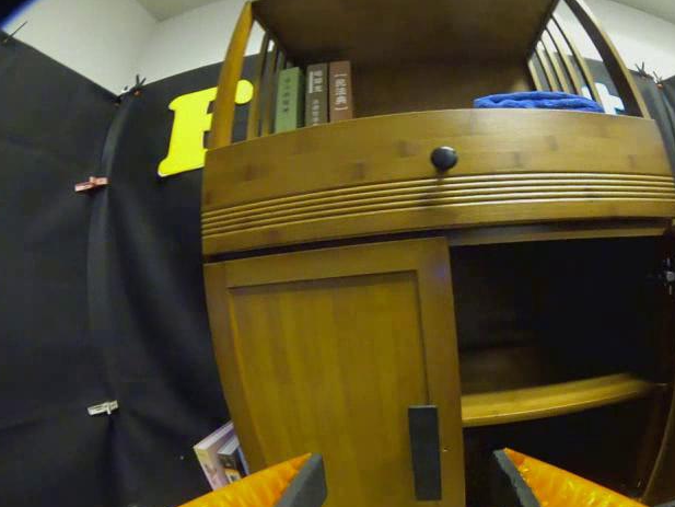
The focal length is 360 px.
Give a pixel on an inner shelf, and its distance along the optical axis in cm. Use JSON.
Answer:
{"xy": [557, 398], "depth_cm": 31.5}

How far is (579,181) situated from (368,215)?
0.227m

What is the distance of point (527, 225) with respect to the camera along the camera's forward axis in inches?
12.37

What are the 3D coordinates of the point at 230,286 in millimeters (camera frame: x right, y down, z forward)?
(-123, 39, 384)

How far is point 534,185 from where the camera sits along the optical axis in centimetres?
30.9

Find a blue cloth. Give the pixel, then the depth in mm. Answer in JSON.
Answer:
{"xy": [536, 100], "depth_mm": 394}

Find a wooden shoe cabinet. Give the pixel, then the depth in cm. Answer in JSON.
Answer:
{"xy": [438, 183], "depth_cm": 33.7}

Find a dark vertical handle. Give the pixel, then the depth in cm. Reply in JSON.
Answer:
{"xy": [423, 452], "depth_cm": 29.1}

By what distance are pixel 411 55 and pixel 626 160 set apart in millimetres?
661

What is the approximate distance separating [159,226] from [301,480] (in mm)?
951

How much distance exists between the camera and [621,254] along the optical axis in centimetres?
37.1

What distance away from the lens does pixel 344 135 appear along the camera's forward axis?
371mm

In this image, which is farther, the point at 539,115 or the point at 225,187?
the point at 225,187

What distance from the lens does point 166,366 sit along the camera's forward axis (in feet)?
2.814

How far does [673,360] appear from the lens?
23.7 cm

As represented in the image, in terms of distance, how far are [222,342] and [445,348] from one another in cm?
25.1

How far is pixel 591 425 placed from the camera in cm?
41.9

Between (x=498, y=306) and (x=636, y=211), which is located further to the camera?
(x=498, y=306)

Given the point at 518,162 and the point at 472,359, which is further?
the point at 472,359

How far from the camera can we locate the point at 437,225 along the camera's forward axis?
33.2 cm

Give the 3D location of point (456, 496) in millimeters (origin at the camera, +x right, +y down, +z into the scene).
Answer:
(129, 333, 308)
